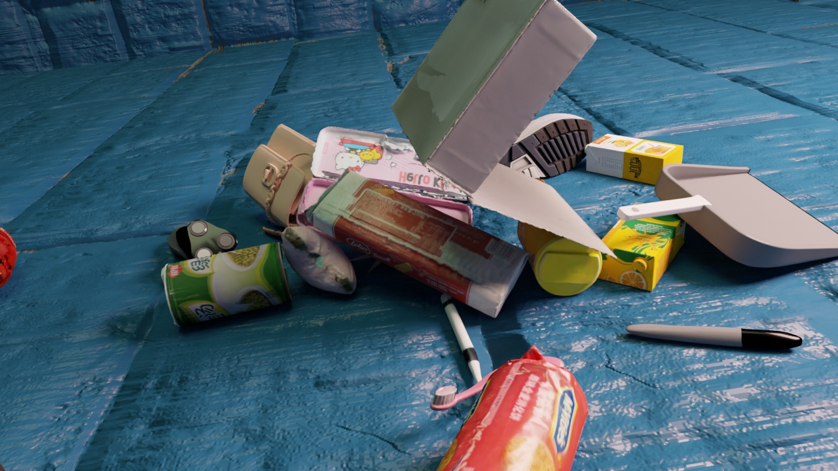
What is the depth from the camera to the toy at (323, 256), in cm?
66.5
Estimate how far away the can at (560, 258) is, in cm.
63.2
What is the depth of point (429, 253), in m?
0.603
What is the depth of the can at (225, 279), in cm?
63.3
